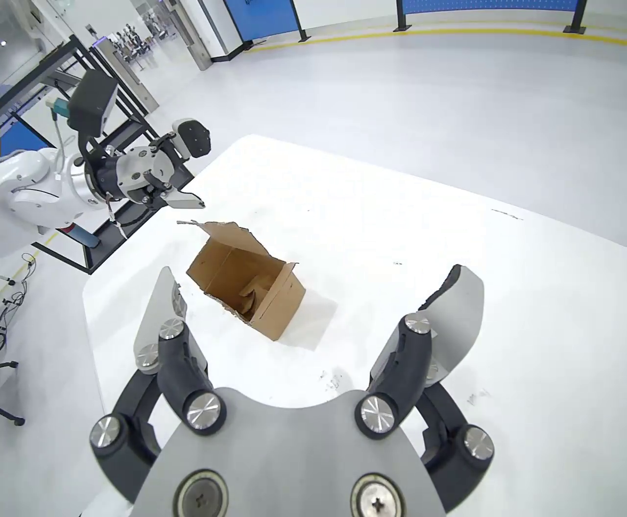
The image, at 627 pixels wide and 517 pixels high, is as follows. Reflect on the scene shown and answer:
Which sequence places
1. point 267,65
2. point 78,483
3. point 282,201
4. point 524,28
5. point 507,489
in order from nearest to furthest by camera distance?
point 507,489
point 282,201
point 78,483
point 524,28
point 267,65

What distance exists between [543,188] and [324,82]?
196.5 centimetres

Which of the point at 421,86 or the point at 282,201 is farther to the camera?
the point at 421,86

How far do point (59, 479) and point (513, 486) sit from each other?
6.429 ft

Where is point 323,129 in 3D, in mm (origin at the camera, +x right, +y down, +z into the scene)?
(184, -972, 1733)

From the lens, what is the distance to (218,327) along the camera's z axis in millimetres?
361

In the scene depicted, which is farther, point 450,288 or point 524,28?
point 524,28

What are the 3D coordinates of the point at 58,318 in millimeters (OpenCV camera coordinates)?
(-1892, 461, 1836)

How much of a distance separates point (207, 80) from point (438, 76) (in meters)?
3.503

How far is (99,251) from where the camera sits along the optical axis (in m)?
1.386

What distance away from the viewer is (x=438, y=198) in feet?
1.080

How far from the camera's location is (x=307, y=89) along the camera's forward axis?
214.6 centimetres

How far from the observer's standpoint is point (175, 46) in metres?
3.552

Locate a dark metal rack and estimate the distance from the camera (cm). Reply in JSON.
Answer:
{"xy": [121, 138], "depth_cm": 117.2}

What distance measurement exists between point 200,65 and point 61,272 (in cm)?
366.6

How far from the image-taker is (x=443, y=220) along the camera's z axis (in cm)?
31.0

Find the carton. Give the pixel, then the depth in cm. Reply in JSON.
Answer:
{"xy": [245, 286], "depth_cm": 34.2}

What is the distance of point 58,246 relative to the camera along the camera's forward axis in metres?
2.373

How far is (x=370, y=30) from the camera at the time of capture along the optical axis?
7.743 feet
